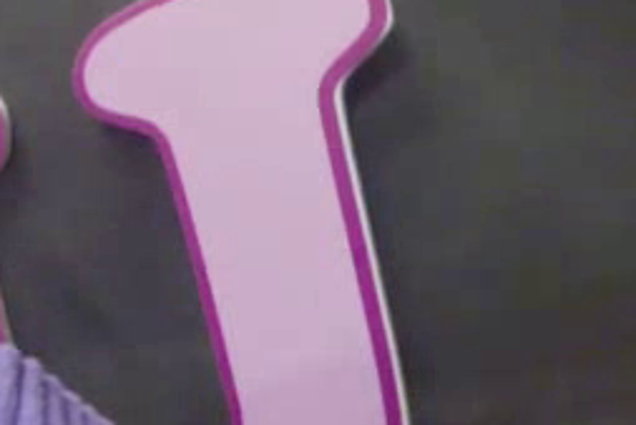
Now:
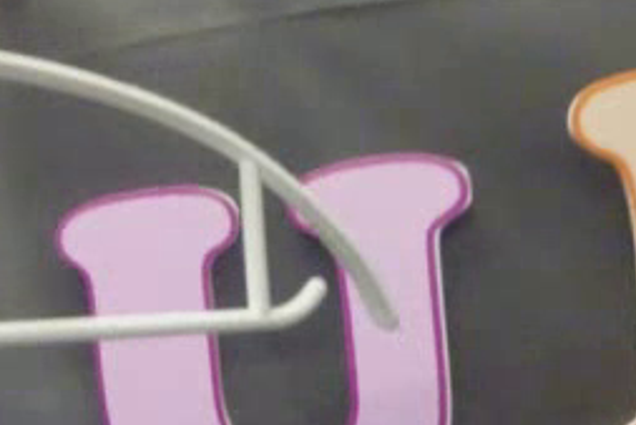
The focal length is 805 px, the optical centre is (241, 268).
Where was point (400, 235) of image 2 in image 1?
[277, 101]
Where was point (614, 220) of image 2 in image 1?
out of view
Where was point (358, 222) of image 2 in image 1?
[199, 91]
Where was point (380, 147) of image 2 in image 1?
out of view
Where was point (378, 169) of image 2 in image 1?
out of view
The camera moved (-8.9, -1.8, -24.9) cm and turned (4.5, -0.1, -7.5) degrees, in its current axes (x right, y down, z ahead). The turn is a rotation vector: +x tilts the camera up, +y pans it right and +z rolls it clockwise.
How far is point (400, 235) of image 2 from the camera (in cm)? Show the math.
Same point in image 1: (277, 101)
Lens distortion: too large to triangulate
Depth: about 53.7 cm
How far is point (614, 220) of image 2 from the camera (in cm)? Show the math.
Same point in image 1: out of view, so can't triangulate
Depth: about 49.4 cm
